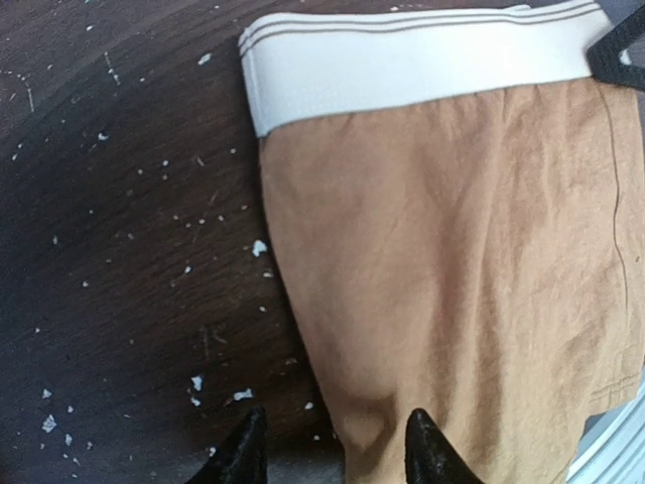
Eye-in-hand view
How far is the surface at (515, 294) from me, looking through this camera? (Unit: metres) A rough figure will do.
Roughly 0.12 m.
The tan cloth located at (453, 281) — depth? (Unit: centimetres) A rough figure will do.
Maybe 11 cm.
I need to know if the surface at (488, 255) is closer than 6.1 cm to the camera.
No.
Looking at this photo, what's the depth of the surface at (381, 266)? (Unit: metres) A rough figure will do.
0.11 m or so.
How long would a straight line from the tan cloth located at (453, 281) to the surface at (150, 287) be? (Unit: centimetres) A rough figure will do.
Just about 10 cm.
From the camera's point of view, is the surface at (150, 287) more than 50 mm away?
Yes.
